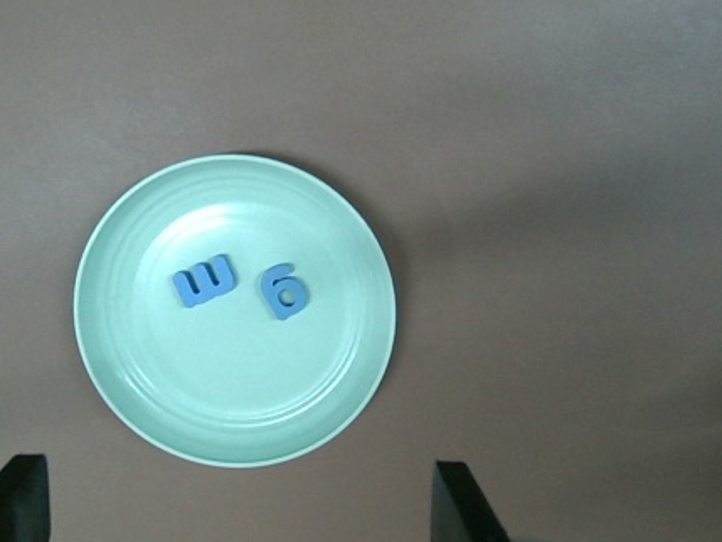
Moving forward 20 cm along where it's aimed, does the hand stay short of the green plate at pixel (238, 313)?
yes
What's the horizontal offset of the green plate from the tool tip in this view in cm? No need to be exact. Reply in plain English.
The left/right displacement of the green plate relative to the tool tip is 2 cm left.
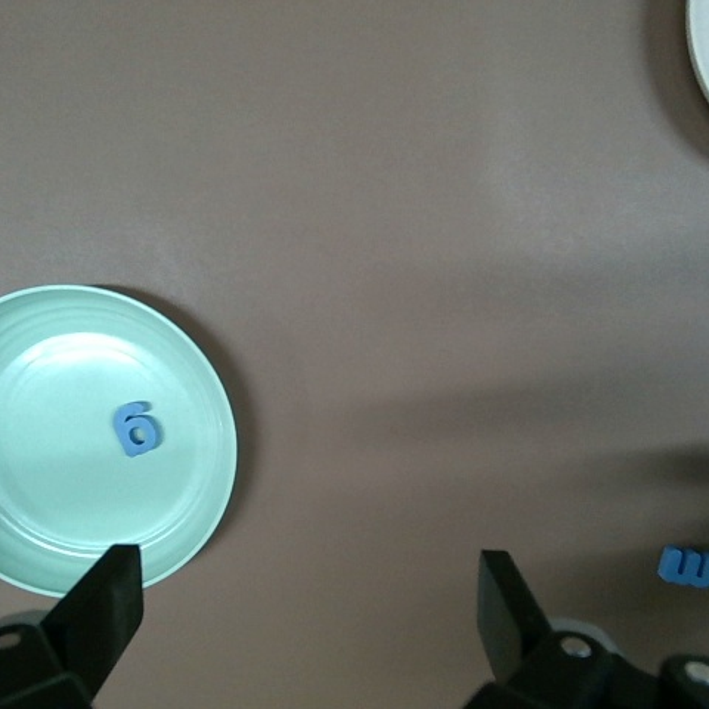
Moving forward 36 cm along where it's aimed, does the hand stay short of the green plate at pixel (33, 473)?
no
What's the horizontal offset of the green plate from the tool tip in this view in cm? No need to be exact. Reply in plain English.
The left/right displacement of the green plate relative to the tool tip is 19 cm left.
